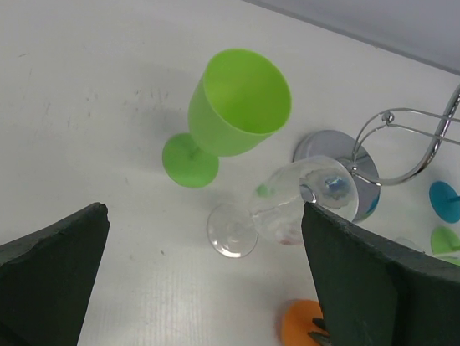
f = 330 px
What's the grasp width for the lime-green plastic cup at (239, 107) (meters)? Just about 0.070 meters.
